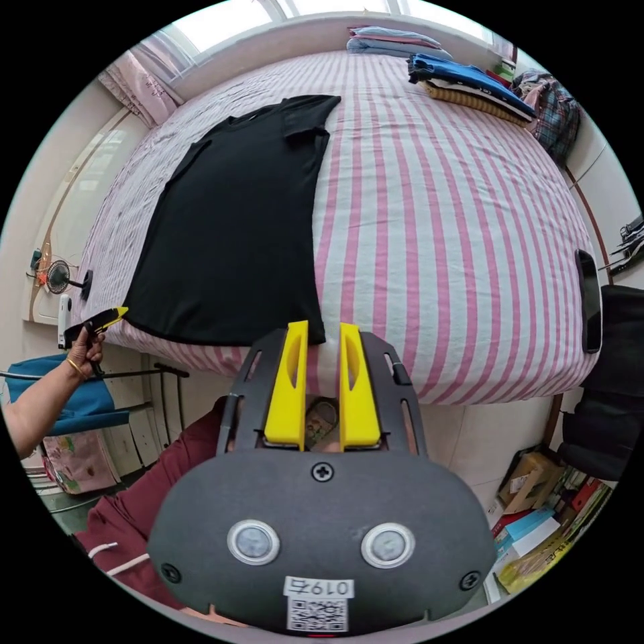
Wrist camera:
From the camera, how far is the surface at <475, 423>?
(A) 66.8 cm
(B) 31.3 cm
A
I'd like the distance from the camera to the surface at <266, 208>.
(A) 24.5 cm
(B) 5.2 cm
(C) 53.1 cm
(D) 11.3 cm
A
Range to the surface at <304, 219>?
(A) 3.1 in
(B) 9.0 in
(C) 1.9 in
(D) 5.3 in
B
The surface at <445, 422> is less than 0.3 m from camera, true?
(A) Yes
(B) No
B
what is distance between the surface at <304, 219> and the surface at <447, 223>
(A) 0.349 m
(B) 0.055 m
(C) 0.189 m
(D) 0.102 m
C
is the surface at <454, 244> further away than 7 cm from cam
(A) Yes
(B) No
A
